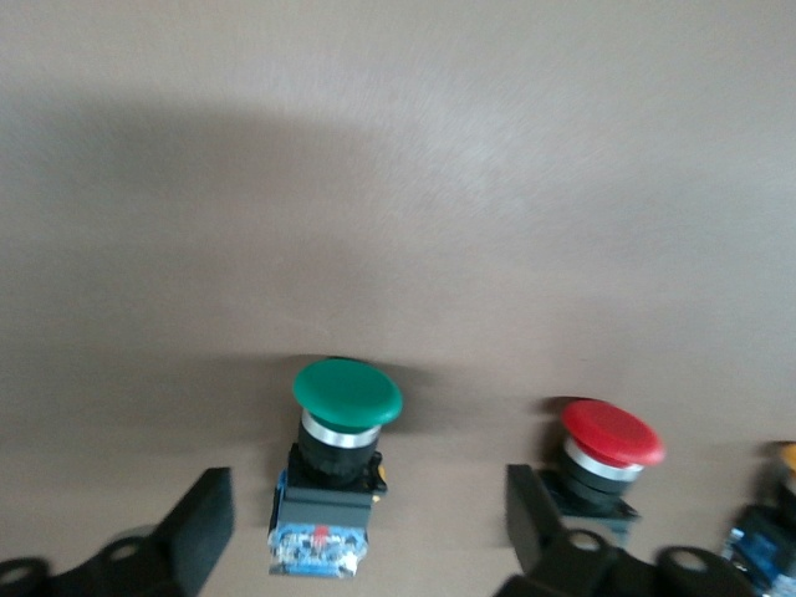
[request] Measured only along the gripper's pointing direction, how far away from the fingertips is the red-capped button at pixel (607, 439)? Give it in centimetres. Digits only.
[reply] 1.7
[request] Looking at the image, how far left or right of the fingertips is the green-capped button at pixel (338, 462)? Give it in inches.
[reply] 0.4 left
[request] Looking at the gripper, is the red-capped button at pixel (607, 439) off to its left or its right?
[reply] right
